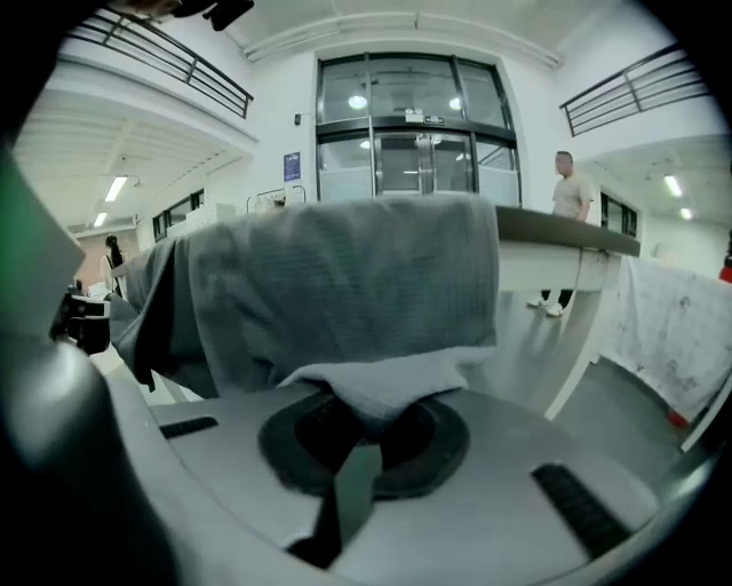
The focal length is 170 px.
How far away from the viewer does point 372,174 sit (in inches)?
93.27

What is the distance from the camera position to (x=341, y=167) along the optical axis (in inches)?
96.69

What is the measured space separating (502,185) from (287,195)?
339.6cm

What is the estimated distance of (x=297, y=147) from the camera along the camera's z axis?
6.890 ft

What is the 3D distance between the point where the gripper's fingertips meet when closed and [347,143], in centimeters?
326.3

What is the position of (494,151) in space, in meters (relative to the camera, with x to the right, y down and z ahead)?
(2.137, -2.281, 2.082)

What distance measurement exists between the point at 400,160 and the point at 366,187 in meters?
0.682

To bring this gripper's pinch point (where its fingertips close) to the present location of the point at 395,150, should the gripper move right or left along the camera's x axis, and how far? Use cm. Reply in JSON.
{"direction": "right", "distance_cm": 41.9}

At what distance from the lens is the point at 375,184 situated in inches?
95.35

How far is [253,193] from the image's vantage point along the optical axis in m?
2.356

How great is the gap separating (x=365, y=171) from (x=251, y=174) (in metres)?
1.927

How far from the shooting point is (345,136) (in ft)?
7.458

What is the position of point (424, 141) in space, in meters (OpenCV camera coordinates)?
(0.876, -2.255, 2.152)

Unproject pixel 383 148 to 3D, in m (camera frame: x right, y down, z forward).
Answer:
(0.235, -2.156, 2.274)

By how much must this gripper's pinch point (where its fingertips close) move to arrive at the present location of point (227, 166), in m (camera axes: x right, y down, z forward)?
(-2.579, -2.237, 2.126)

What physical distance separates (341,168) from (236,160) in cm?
194.8

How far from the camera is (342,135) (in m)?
2.264

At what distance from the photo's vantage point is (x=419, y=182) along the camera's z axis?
238.3 centimetres

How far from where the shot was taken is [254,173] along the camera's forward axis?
88.63 inches

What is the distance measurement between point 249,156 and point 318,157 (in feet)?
3.909

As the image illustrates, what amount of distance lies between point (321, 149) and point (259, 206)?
1425mm
